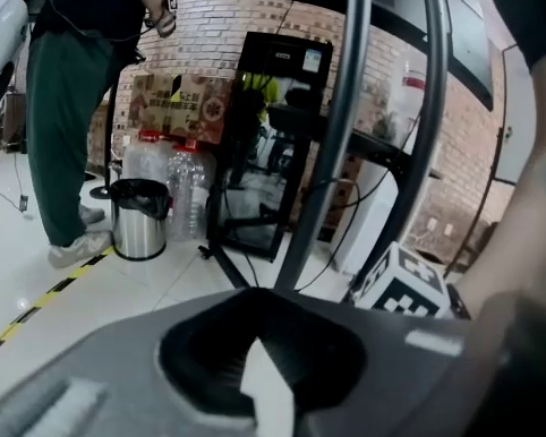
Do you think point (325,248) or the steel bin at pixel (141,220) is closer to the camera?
Of the two, point (325,248) and the steel bin at pixel (141,220), the one nearest the camera is the steel bin at pixel (141,220).
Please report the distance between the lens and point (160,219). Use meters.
Point (160,219) sits 0.562 m from the camera.
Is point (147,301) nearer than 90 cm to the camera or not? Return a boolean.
true
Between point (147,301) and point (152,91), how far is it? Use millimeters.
The estimated distance from point (147,301) to point (152,91) is 943 mm.
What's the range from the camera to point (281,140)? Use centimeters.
The distance from the camera to point (281,140) is 64.2 cm.
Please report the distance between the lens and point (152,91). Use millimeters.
The distance from the camera to point (152,91) is 572 mm.
